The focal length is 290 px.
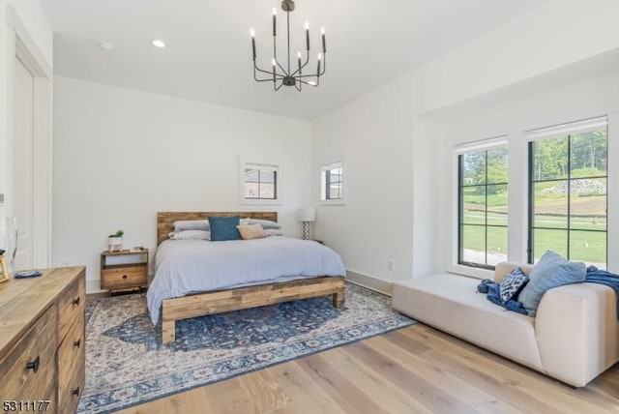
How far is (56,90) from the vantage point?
11.9 feet

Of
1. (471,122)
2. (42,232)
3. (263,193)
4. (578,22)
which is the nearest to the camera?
(578,22)

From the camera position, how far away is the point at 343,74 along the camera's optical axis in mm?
3609

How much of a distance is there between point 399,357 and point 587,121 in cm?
260

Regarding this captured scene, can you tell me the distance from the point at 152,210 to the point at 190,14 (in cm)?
268

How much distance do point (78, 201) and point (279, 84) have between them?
3.03 m

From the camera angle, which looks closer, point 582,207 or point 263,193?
point 582,207

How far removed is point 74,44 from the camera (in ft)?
9.64

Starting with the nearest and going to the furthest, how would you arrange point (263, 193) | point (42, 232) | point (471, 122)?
1. point (42, 232)
2. point (471, 122)
3. point (263, 193)

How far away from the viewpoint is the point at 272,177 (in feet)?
17.1

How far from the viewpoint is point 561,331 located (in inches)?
73.3

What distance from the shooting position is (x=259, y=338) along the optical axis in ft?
8.31

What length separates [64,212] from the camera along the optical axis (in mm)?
3682

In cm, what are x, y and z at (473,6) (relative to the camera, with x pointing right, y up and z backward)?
(134, 164, -237)

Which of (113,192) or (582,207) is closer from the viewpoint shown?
(582,207)

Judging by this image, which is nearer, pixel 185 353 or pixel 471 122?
pixel 185 353

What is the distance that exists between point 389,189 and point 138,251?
341 cm

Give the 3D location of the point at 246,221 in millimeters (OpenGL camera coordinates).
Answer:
(-957, -212, -4383)

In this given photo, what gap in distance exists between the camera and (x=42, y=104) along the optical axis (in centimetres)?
256

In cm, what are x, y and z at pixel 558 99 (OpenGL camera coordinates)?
(231, 100, -269)

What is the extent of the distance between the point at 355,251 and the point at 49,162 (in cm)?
372

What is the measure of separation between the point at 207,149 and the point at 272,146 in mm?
1115

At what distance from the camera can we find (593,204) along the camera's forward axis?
2.56 m
